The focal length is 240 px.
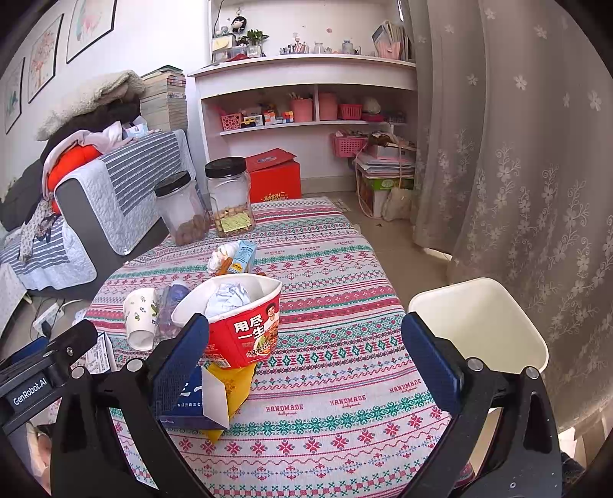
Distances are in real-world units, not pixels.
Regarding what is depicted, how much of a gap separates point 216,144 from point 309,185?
62.3cm

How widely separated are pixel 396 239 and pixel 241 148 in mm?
955

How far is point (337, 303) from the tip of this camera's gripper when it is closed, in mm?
234

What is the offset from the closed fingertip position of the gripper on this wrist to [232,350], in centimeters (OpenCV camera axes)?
(-8.7, 7.9, 11.8)

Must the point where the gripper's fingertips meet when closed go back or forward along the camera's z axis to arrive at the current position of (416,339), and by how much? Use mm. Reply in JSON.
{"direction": "back", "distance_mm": 41}

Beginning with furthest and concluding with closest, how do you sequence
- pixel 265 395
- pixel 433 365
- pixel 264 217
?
1. pixel 264 217
2. pixel 265 395
3. pixel 433 365

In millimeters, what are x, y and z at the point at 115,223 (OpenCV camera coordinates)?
(-584, -82, 540)

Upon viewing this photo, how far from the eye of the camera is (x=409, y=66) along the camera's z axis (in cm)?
64.7

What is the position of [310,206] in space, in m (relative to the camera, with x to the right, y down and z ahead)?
(0.009, -0.118, 0.632)

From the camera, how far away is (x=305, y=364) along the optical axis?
272mm

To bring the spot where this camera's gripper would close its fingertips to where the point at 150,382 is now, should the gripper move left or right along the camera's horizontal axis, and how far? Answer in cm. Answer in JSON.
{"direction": "left", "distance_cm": 5.3}

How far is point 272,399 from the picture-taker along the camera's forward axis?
0.760ft

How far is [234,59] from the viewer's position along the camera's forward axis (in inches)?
24.65

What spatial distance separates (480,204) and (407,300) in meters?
0.368

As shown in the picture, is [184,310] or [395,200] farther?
[395,200]

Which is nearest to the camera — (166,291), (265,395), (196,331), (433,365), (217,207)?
(433,365)

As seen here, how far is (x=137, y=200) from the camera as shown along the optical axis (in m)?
0.659

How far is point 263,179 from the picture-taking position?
952 mm

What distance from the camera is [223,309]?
27.3 centimetres

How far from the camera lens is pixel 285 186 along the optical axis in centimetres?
100.8

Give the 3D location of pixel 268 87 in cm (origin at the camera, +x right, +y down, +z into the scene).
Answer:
(-14.5, -61.2, 72.5)

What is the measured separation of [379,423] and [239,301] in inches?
8.63

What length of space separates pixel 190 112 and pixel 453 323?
144.8cm

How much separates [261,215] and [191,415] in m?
0.506

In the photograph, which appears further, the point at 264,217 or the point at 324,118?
the point at 324,118

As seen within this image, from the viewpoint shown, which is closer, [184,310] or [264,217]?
[184,310]

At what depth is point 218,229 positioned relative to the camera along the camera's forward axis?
52.7 cm
